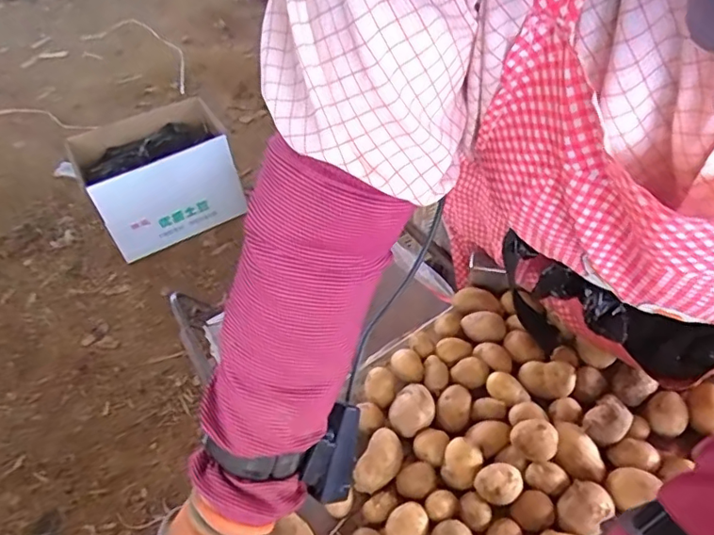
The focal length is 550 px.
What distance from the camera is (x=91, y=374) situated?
1281 millimetres

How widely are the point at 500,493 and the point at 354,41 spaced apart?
0.362m

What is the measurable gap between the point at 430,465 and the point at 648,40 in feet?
1.226

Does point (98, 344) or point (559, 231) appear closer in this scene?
point (559, 231)

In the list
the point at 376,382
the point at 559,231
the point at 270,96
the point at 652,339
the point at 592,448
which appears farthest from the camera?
the point at 376,382

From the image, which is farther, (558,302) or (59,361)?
(59,361)

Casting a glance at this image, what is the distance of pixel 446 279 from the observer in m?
0.667

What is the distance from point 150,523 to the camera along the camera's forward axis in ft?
3.629

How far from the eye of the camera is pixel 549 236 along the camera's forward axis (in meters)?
0.323

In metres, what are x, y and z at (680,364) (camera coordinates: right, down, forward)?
(0.247, 0.074, 0.417)

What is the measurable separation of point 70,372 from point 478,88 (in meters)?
1.283

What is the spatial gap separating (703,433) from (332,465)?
33.0 cm

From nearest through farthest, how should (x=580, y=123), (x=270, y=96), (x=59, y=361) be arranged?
(x=580, y=123), (x=270, y=96), (x=59, y=361)

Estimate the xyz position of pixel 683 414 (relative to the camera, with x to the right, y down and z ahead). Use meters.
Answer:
(0.284, 0.128, 0.476)

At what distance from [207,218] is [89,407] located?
0.567 metres

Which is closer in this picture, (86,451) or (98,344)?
(86,451)

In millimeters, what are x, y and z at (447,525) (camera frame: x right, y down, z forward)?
(72, 203, 432)

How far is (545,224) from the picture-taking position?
0.314 meters

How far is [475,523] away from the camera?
1.441 feet

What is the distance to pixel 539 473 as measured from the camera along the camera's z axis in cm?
45.7

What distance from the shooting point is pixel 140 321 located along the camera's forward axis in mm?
1362

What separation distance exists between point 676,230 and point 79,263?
1509 mm

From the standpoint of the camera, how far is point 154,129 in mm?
1420
